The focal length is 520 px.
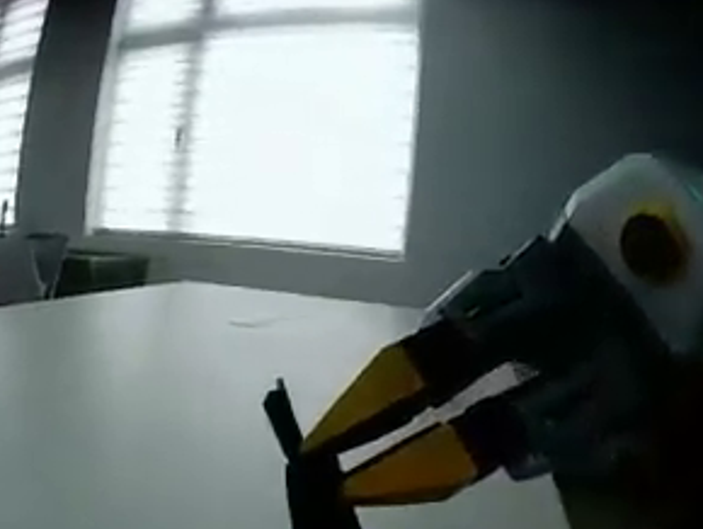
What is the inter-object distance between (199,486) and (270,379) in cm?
34.0

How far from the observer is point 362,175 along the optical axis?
2314 millimetres

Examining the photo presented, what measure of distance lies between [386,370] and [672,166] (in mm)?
123

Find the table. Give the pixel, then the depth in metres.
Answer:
[30,438], 0.414 metres

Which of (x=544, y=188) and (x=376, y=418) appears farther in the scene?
(x=544, y=188)

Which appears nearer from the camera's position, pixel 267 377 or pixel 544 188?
pixel 267 377

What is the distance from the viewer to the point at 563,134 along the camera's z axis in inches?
81.06

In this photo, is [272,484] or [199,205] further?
[199,205]

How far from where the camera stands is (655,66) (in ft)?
6.390

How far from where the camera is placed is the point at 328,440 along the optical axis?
15.3cm

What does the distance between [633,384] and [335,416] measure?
0.113 meters

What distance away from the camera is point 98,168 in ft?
8.570

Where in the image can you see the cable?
(313, 496)

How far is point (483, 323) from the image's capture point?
180 mm

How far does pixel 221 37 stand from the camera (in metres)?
2.479

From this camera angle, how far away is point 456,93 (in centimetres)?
216.9

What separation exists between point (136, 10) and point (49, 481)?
301.4cm

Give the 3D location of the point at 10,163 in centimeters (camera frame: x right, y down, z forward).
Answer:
(-221.1, -72.2, 279.5)

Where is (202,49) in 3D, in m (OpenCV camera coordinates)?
(-0.780, -1.164, 2.505)
